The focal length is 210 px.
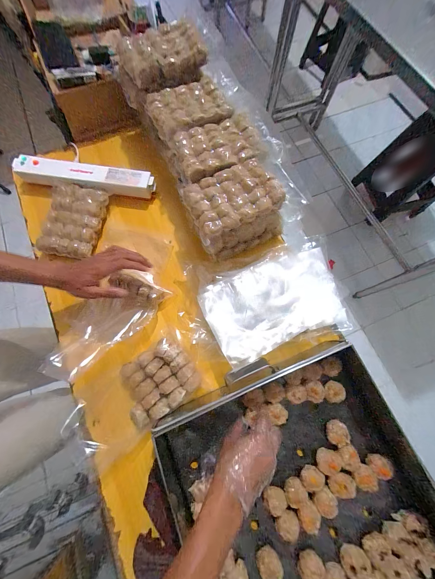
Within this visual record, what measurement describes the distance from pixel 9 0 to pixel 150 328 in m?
1.230

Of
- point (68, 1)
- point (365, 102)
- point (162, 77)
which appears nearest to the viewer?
point (162, 77)

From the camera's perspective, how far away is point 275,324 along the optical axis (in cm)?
42.6

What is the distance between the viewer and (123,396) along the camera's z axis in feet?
1.468

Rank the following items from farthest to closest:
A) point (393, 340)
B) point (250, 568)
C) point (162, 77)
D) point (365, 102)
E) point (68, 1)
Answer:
point (365, 102) → point (393, 340) → point (68, 1) → point (162, 77) → point (250, 568)

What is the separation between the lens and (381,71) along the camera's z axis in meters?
1.491

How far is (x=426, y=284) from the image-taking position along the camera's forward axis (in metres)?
1.272

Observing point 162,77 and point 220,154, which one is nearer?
point 220,154

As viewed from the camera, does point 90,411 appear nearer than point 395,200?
Yes

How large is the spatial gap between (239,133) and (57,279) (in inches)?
18.97

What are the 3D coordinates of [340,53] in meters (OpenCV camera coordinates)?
(0.791, -1.513, 1.353)

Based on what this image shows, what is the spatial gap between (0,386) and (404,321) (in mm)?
1772

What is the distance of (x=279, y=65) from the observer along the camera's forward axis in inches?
51.83

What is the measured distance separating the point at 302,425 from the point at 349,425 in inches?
3.70

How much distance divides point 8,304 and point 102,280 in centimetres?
153.2

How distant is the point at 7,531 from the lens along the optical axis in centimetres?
44.1

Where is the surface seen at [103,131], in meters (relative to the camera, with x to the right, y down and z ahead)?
(-0.345, -0.480, 0.641)

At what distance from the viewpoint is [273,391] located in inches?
16.75

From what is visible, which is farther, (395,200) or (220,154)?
(395,200)

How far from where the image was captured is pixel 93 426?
419 mm

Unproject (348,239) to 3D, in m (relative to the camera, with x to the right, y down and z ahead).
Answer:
(0.933, -0.354, 1.508)

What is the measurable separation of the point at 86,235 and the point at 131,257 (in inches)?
7.33

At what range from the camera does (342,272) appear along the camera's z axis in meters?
1.479
